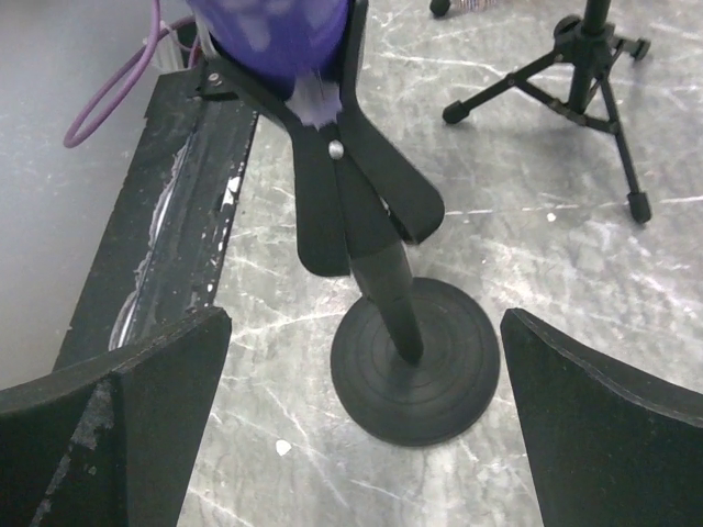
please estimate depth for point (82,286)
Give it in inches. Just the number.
16.0

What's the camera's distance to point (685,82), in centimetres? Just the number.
36.9

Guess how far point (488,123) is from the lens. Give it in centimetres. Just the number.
39.5

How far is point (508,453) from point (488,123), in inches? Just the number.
10.3

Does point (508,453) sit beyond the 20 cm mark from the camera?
yep

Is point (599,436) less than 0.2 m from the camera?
yep

